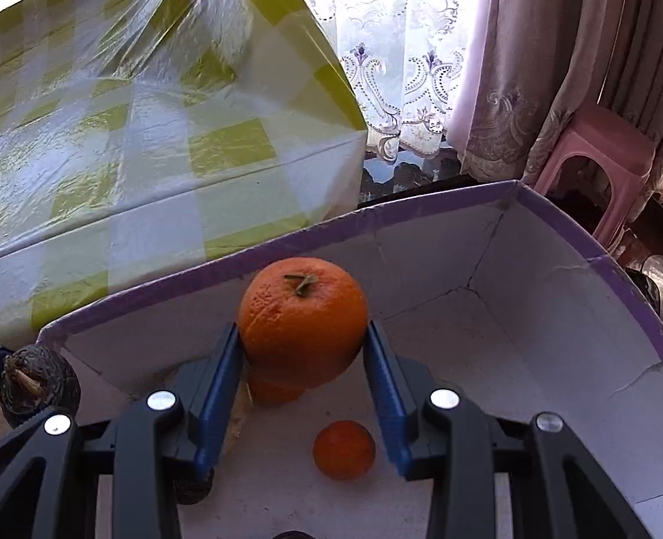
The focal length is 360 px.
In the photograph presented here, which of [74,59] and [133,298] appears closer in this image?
[133,298]

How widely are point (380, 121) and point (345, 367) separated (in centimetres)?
105.2

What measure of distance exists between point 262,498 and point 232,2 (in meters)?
0.389

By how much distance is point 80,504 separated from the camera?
0.164 feet

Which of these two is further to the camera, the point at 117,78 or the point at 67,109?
the point at 117,78

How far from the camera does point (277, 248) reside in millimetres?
180

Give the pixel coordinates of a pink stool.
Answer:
(612, 134)

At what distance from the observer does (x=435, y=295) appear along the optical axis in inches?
11.27

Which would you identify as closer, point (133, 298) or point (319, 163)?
point (133, 298)

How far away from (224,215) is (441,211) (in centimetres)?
12.5

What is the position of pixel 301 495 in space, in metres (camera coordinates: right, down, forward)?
(-0.016, 0.146, 0.199)

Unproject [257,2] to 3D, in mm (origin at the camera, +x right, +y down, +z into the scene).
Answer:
(-57, -215, 231)

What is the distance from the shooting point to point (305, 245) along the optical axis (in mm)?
186

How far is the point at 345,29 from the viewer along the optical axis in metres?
0.763

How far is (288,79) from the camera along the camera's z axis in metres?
0.243

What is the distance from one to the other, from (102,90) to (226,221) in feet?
0.993

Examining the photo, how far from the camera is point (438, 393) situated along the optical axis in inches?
3.25

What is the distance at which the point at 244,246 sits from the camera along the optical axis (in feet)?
0.595
